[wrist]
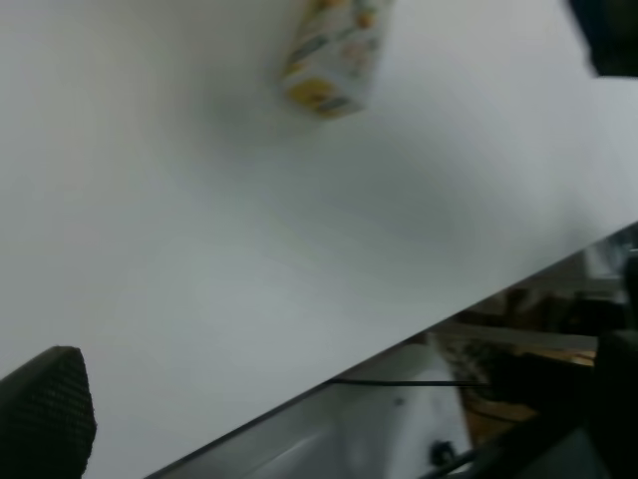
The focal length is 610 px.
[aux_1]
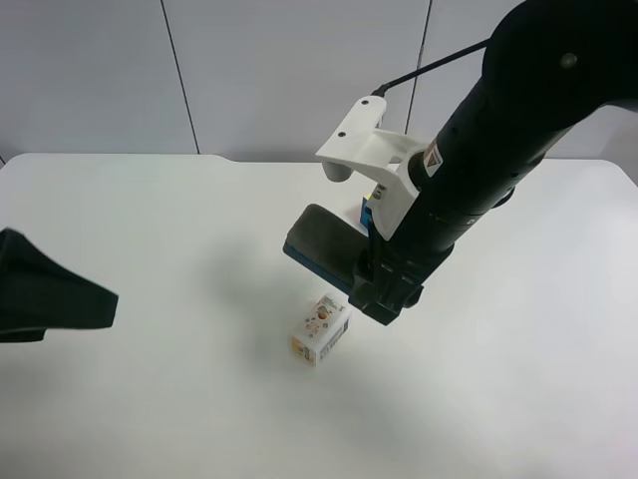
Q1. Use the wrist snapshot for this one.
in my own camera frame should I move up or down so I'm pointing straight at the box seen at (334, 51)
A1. up

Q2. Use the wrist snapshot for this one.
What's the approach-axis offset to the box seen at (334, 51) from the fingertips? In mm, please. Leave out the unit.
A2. 259

